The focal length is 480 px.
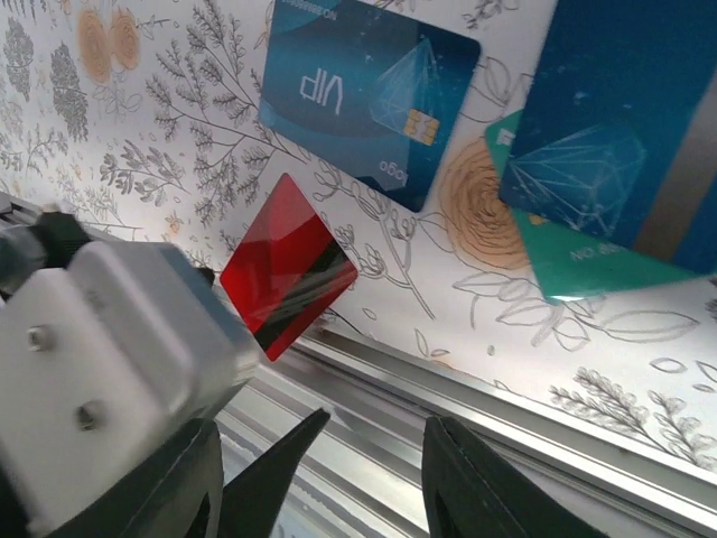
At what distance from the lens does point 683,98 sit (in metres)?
0.110

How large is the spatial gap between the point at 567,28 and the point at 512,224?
0.051 metres

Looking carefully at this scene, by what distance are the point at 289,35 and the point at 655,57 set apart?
11.8 cm

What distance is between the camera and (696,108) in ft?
0.359

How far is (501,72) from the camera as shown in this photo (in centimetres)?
13.3

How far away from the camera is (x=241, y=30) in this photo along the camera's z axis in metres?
0.191

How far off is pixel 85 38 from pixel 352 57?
20.9 centimetres

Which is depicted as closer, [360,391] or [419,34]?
[419,34]

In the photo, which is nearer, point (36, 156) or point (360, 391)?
point (360, 391)

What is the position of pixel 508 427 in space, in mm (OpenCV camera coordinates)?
(49, 53, 164)

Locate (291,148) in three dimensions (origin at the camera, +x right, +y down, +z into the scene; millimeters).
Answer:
(-27, -48, 191)

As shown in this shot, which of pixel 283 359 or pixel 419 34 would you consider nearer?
pixel 419 34

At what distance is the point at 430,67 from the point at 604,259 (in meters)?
0.073

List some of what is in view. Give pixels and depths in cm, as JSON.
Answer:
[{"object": "blue striped card", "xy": [649, 123], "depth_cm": 11.5}, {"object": "blue VIP card", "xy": [363, 95], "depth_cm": 16.3}]

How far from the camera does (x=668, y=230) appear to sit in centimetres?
11.9

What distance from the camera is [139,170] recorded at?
0.276 meters

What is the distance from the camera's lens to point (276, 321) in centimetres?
23.0

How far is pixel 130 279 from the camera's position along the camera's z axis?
0.092 metres
